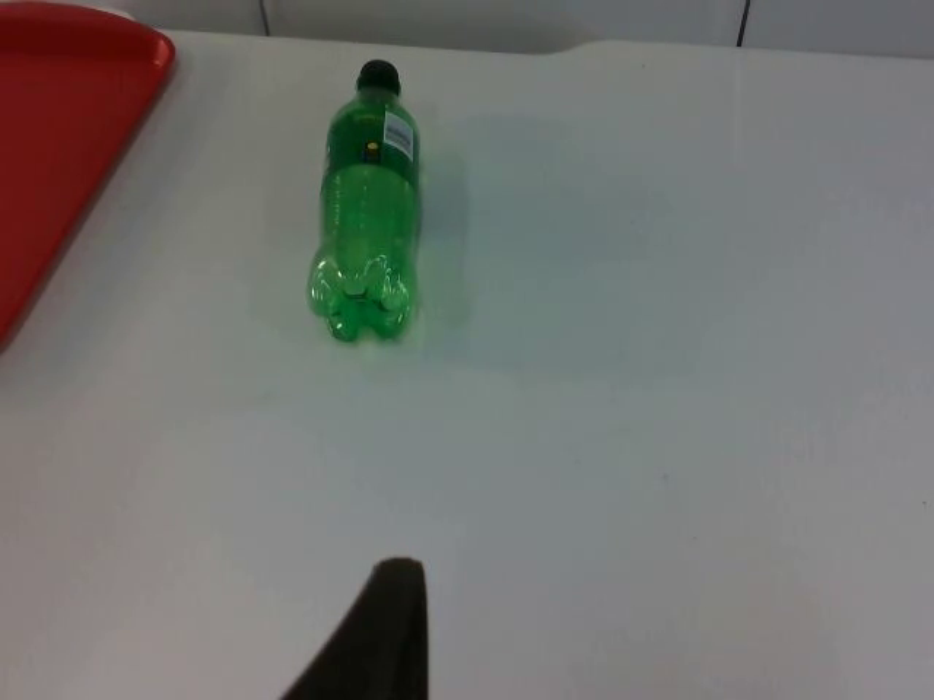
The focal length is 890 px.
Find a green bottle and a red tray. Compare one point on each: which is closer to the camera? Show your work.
Green bottle: at (361, 280), depth ≈ 48.9 cm
Red tray: at (82, 72), depth ≈ 71.3 cm
Comparison: 48.9 < 71.3
Closer to the camera: green bottle
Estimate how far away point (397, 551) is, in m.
0.431
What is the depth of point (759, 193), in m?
0.598
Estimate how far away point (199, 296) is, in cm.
55.0
